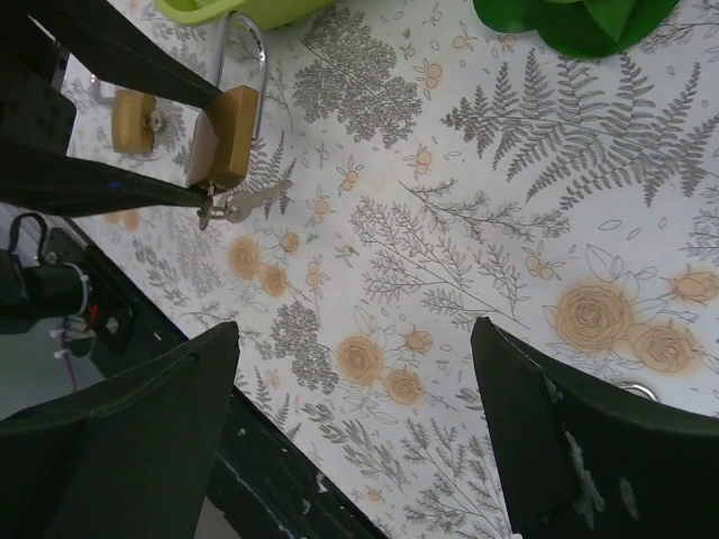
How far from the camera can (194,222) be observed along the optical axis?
1.440 ft

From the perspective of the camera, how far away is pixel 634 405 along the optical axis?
78 mm

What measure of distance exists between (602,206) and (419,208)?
0.118 m

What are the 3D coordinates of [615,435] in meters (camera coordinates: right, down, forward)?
(0.038, 0.024, 0.066)

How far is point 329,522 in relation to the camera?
0.383m

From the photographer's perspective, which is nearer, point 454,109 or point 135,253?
point 454,109

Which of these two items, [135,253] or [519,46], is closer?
[519,46]

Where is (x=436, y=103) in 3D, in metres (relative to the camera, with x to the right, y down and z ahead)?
(0.054, -0.120, 0.308)

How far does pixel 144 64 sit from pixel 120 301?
0.372 metres

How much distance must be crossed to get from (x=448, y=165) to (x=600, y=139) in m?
0.094

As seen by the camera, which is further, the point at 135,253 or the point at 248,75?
the point at 135,253

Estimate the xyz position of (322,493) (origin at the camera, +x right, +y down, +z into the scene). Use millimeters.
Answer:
(-32, 192, 385)

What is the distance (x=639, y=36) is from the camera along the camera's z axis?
238 mm

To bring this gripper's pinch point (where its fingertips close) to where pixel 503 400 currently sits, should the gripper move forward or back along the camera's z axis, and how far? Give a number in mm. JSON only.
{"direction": "back", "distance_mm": 33}

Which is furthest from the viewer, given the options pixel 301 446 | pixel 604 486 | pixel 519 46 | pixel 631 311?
pixel 301 446

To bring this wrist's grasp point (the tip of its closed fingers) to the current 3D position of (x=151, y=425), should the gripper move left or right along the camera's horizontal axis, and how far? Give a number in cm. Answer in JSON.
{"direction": "left", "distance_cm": 4.0}

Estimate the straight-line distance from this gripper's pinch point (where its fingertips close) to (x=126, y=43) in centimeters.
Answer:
16.2

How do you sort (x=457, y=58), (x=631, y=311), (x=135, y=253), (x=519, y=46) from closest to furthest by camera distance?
(x=631, y=311), (x=519, y=46), (x=457, y=58), (x=135, y=253)

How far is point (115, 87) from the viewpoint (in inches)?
19.30

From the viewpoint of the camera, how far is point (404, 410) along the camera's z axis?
337 millimetres

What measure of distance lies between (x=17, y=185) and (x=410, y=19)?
0.879ft

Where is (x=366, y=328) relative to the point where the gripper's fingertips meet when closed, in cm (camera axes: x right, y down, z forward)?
(0.7, 2.3, 19.9)

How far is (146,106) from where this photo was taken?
1.476 ft

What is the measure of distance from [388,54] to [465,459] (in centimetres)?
30.1

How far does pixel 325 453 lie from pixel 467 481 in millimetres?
124

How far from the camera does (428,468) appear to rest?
0.330 metres

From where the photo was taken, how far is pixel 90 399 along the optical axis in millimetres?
82
